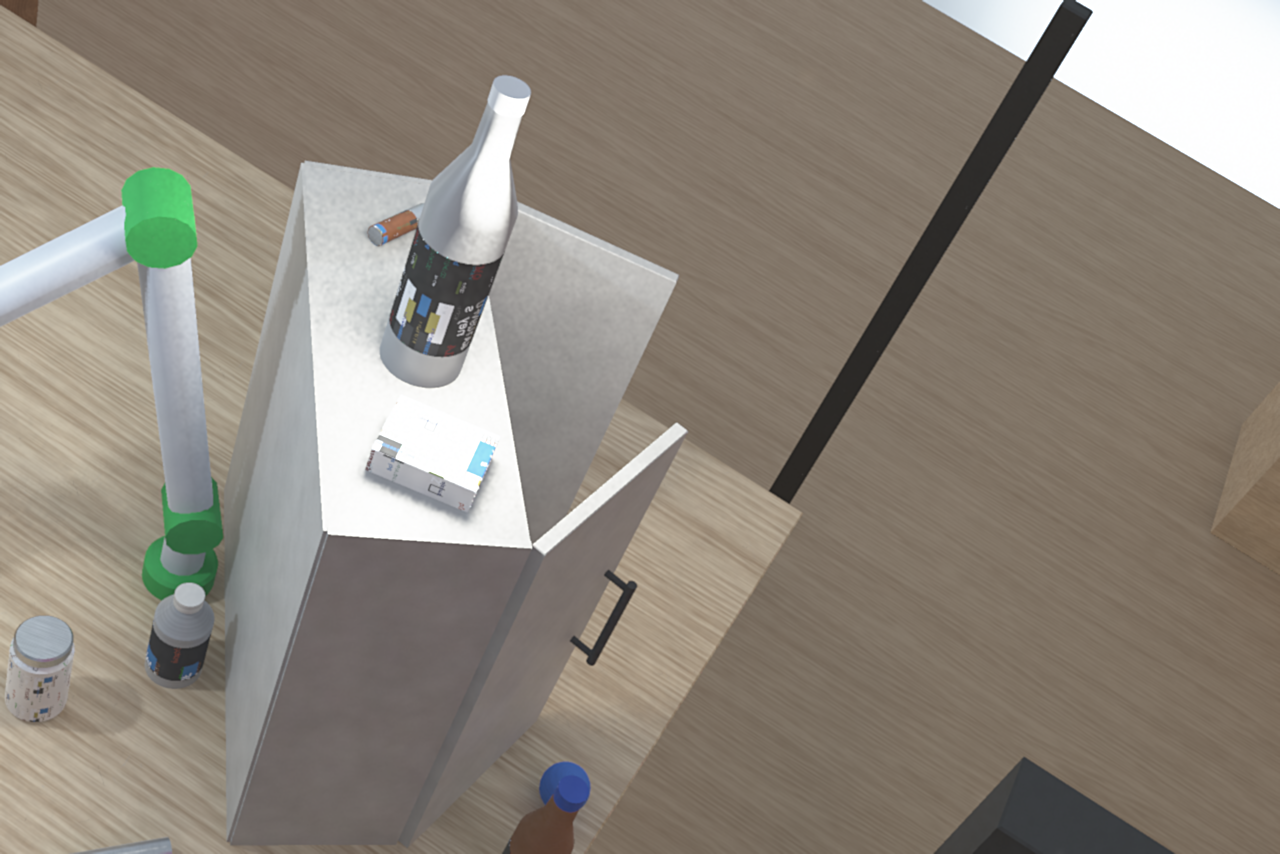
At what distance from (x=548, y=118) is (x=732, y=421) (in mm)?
1129

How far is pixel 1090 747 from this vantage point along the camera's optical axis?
336.8 centimetres

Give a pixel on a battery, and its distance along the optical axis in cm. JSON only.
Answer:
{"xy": [395, 225], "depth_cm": 150.2}

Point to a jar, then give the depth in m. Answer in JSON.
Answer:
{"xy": [39, 668], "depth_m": 1.539}

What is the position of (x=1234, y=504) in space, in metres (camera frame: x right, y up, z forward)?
(1.501, -0.196, 3.963)

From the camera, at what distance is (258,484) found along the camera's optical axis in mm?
1616

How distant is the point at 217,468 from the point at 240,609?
305mm

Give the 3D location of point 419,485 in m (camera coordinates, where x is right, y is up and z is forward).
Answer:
(-0.183, -0.049, 1.302)

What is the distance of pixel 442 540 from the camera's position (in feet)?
4.204

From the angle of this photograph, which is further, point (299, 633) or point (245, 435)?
point (245, 435)

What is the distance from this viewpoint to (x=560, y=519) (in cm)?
188.5

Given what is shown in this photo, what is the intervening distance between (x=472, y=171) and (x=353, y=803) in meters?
0.676

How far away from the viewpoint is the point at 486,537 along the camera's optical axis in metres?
1.300

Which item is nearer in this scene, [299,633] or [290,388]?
[299,633]

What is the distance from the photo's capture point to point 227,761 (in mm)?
1635

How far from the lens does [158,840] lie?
1.536m

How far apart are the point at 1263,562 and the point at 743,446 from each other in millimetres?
1424

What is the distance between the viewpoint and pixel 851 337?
4.083 meters

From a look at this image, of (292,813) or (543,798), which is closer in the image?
(292,813)
